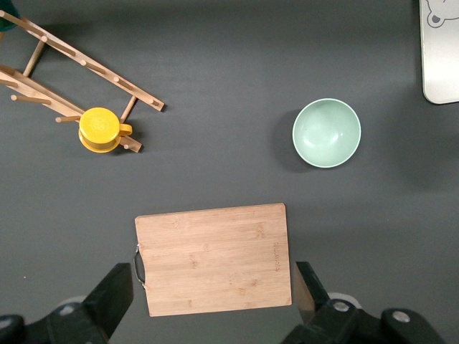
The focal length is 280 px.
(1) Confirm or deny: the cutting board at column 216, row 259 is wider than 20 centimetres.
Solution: yes
